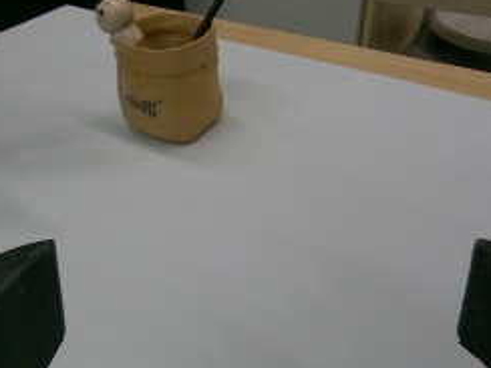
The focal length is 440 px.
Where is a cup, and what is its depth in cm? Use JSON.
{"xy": [166, 79], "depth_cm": 31.1}
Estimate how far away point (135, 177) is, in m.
0.322
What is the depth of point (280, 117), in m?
0.367
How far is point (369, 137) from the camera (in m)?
0.337
